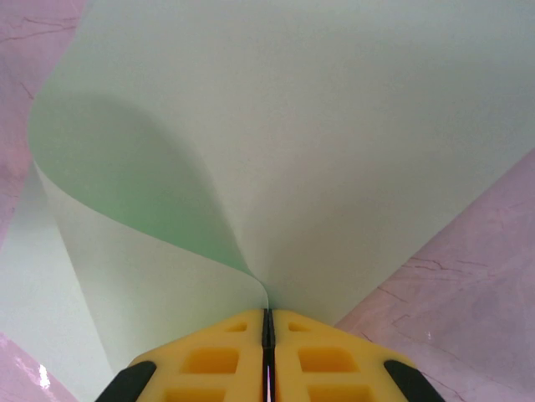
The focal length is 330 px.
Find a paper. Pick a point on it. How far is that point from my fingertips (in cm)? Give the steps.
Where the fingertips would meet: pixel (268, 326), depth ≈ 9.3 cm
Paper: pixel (334, 126), depth ≈ 7.3 cm
Ahead = object depth - fingertip depth = 7.3 - 9.3 = -2.0 cm
Right of the fingertips ≈ 1.4 cm
Down from the fingertips ≈ -5.2 cm
Distance = √(ahead² + right² + down²) = √((-2.0)² + 1.4² + (-5.2)²) = 5.7 cm
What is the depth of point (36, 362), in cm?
13.0
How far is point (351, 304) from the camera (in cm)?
8.5
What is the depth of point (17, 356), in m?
0.132
